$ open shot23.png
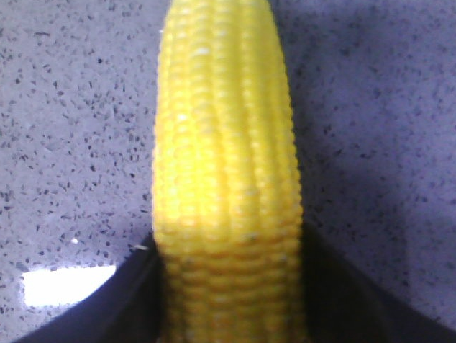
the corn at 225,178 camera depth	0.094 metres
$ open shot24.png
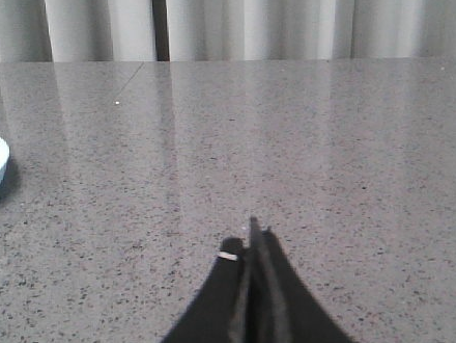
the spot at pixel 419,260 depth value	0.291 metres
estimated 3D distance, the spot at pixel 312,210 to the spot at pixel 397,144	0.143 metres
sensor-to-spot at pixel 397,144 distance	0.443 metres
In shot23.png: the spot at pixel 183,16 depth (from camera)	0.104 metres
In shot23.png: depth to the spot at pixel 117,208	0.142 metres
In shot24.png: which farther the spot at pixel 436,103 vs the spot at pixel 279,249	the spot at pixel 436,103
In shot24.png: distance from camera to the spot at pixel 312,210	0.345 metres
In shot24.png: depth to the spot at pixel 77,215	0.346 metres
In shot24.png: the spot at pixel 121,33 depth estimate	0.746 metres
